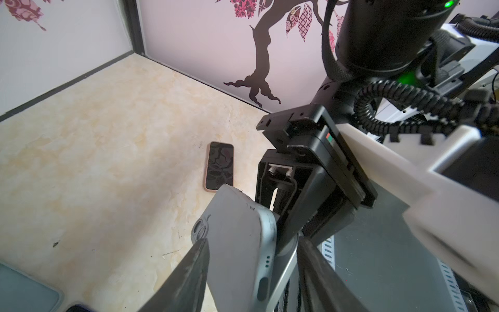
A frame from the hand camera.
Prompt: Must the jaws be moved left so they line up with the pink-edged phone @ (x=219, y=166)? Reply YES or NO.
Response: YES

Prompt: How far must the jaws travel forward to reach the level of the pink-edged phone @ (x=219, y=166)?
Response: About 346 mm along the axis.

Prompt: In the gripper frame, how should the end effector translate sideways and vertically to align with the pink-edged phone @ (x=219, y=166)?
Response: Move the gripper 85 mm left and 165 mm down.

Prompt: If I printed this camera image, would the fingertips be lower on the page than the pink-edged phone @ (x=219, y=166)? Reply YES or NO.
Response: YES.

